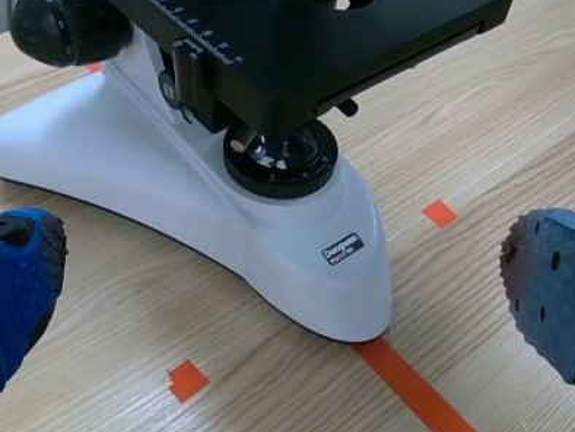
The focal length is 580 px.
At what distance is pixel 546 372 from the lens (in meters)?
0.34

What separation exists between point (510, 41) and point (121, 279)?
435 millimetres

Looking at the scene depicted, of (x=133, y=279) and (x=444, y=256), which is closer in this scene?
(x=133, y=279)

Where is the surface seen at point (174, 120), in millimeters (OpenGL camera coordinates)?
(-68, 57, -340)

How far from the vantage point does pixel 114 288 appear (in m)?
0.35

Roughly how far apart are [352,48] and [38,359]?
0.777 ft

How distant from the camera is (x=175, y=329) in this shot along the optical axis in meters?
0.33

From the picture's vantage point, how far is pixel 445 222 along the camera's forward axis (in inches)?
16.13

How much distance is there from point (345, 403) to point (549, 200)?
228mm

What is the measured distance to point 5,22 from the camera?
1397mm

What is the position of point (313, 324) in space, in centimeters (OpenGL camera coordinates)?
(1.4, -6.0, -31.7)

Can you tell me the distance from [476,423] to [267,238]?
5.96 inches

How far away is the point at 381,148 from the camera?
0.46 metres

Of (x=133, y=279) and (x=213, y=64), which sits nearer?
(x=213, y=64)

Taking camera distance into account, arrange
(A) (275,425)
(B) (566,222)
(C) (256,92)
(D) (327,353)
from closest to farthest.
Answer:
(B) (566,222) < (C) (256,92) < (A) (275,425) < (D) (327,353)

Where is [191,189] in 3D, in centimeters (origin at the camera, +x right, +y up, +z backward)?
(-5.6, 1.6, -33.5)

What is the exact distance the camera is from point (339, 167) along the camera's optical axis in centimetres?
33.7

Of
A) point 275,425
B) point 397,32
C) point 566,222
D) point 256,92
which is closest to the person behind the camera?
point 566,222

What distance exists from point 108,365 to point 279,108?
0.19 meters

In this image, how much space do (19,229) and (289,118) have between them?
136 millimetres

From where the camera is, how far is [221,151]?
333mm

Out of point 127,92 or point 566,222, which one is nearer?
point 566,222

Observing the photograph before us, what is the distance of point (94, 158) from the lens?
0.35m
